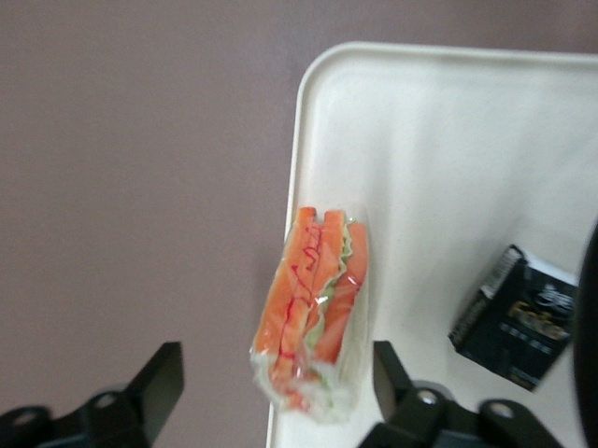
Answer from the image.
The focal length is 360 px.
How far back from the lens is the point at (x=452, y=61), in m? 0.211 metres.
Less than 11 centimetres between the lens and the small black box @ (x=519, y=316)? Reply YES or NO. NO.
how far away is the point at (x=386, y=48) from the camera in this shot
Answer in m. 0.215 metres.
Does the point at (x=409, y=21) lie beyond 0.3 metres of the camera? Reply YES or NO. NO.
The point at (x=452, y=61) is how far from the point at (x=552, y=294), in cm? 14.5 centimetres.
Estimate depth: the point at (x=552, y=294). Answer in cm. 19.6 centimetres.
